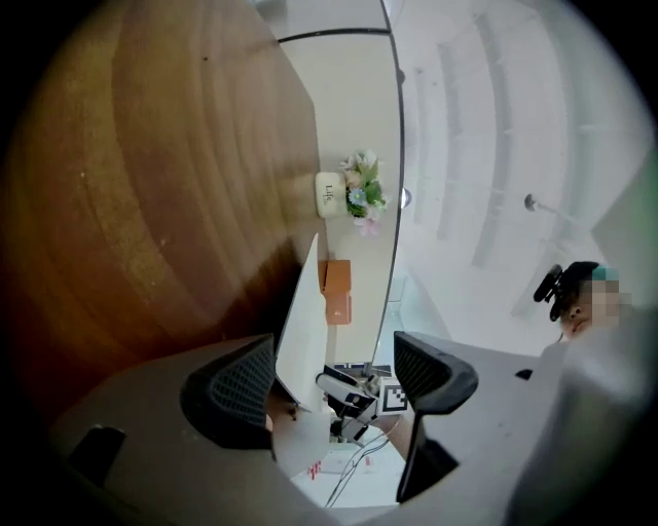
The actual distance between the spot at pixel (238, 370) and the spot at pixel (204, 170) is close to four inches.
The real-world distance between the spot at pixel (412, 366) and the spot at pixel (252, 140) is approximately eight inches.
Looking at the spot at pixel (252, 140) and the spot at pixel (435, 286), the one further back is the spot at pixel (435, 286).
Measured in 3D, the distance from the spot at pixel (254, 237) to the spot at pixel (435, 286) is one hundred twenty-three inches.
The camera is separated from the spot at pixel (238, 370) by two inches.
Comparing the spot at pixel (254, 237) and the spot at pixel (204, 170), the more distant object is the spot at pixel (254, 237).
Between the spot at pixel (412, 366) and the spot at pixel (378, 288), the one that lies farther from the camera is the spot at pixel (378, 288).
